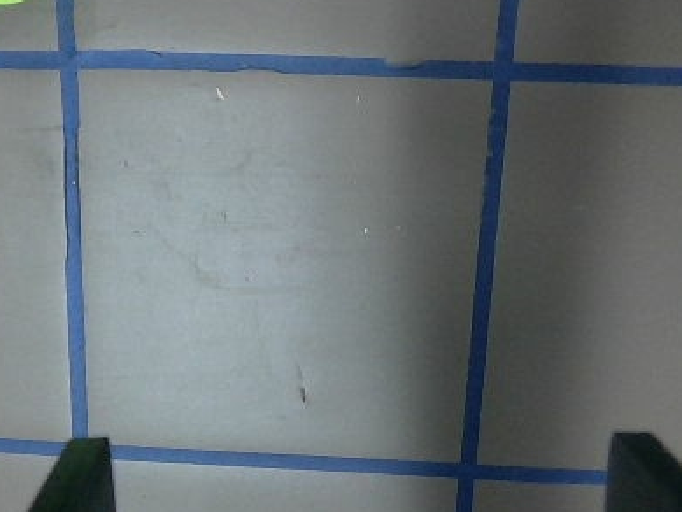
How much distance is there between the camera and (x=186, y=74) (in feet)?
1.47

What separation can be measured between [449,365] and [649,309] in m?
0.12

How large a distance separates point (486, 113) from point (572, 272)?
104 millimetres

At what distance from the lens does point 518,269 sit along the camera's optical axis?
474 mm

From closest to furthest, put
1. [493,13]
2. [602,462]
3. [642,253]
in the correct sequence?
1. [493,13]
2. [642,253]
3. [602,462]

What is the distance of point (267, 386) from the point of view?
492 mm

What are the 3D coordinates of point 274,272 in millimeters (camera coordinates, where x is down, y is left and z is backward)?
(10, 39, -475)

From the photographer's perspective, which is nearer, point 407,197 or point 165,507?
point 407,197

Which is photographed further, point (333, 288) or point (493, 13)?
point (333, 288)

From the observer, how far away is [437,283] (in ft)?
1.56

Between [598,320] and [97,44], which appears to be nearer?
[97,44]

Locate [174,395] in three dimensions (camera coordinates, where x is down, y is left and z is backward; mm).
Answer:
(85, 101, -494)

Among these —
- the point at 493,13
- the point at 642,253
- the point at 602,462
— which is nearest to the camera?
the point at 493,13

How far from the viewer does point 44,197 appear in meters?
0.47

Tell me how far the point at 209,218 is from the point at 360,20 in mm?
138

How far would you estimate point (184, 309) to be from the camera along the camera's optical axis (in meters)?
0.48

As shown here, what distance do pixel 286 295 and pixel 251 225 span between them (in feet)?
0.15

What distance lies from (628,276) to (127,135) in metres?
0.29

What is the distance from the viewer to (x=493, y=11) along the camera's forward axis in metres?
0.44

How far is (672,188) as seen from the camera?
46.3 cm

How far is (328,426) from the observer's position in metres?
0.50

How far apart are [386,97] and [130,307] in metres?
0.19

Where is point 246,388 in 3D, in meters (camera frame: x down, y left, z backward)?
(0.080, 0.057, -0.493)
